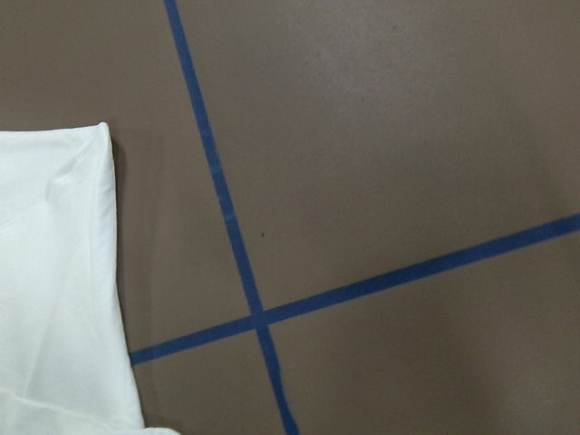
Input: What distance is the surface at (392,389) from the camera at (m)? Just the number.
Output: 0.270
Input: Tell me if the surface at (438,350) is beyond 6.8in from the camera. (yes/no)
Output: Yes.
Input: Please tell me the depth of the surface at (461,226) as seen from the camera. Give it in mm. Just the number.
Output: 270
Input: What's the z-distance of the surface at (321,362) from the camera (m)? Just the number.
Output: 0.283
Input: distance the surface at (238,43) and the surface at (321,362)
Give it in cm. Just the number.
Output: 24.4
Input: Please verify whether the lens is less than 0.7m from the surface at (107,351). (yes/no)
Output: Yes.
